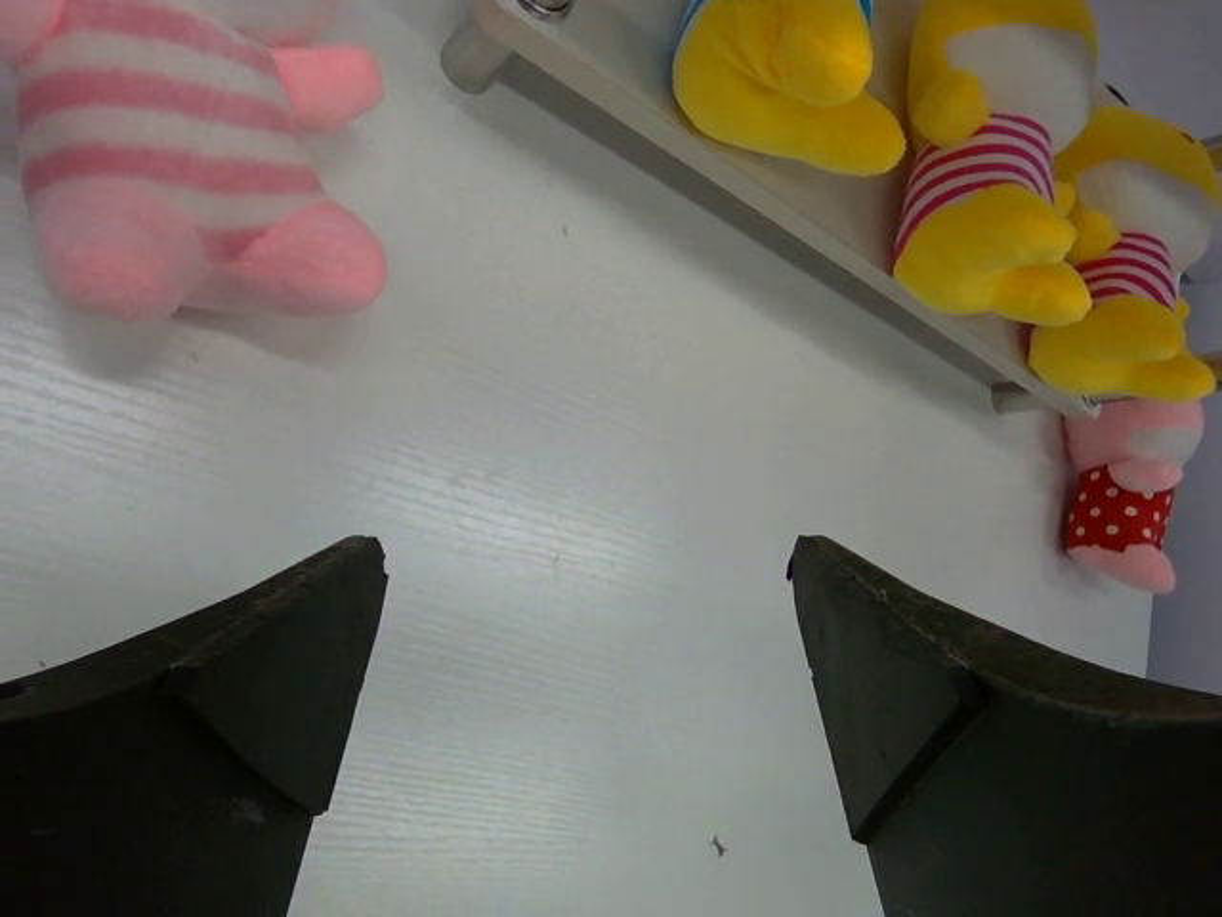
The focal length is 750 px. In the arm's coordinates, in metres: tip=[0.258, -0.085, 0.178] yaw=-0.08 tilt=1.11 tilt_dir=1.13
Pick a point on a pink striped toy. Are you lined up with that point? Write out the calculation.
Pink striped toy: pixel (172, 153)
Spot straight below the gripper: (347, 550)
Error right in the picture ≈ -0.070 m
Error up in the picture ≈ 0.108 m
Picture right, in the arm's axes = (cos(yaw), sin(yaw)) = (cos(-0.08), sin(-0.08)) = (0.997, -0.080)
Picture up, in the arm's axes = (-sin(yaw), cos(yaw)) = (0.080, 0.997)
Move = error right × picture right + error up × picture up = -0.070 × (0.997, -0.080) + 0.108 × (0.080, 0.997) = (-0.061, 0.113) m
New position = tip + move = (0.258, -0.085) + (-0.061, 0.113) = (0.197, 0.028) m
Distance to move = √((-0.061)² + 0.113²) = 0.128 m
Lined up (within 0.02 m)? 0.128 ≥ 0.02, so no
